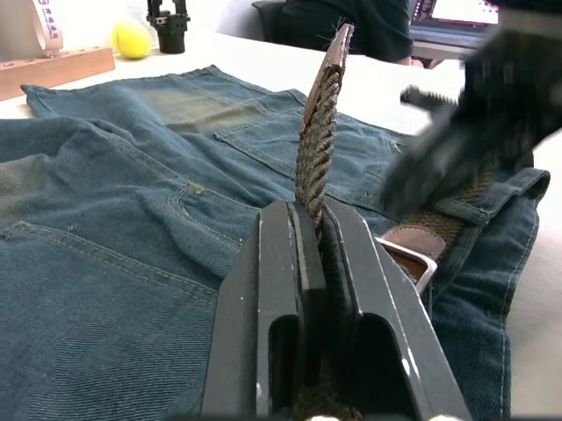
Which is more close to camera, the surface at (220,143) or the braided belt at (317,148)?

braided belt at (317,148)

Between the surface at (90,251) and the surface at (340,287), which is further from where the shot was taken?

surface at (90,251)

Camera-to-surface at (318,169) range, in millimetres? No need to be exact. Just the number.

86

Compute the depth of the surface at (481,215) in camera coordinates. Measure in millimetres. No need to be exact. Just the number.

215

